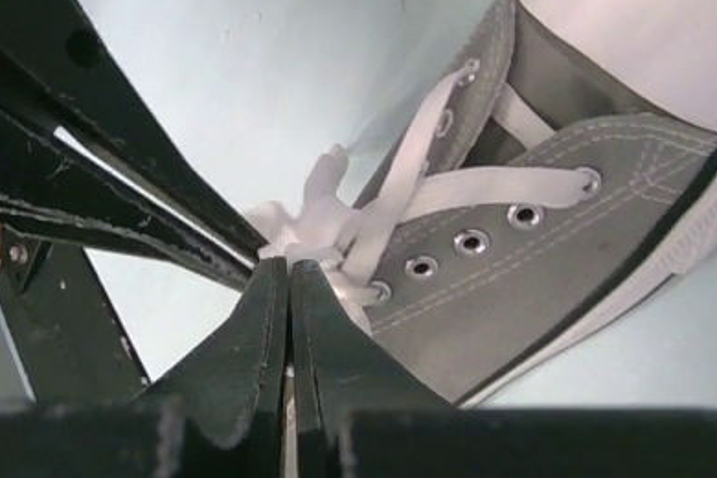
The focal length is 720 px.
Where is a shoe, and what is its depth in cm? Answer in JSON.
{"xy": [613, 113], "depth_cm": 18.1}
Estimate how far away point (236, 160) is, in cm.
35.6
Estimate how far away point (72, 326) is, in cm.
47.4
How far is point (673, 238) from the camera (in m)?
0.19
